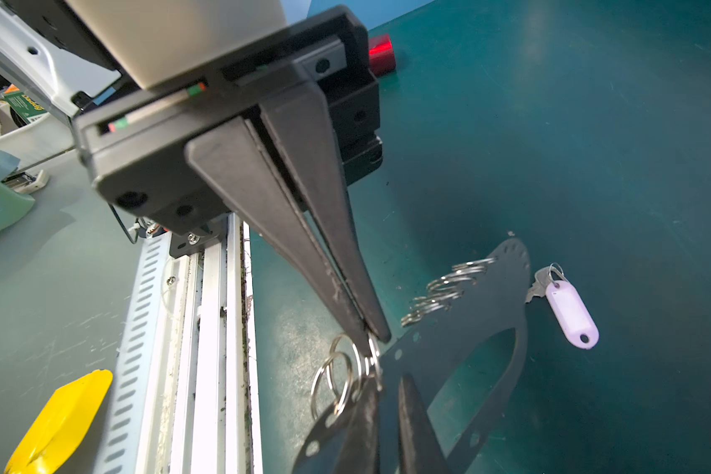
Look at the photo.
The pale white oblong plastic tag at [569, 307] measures 2 cm across.
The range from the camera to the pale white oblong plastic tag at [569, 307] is 22 cm.
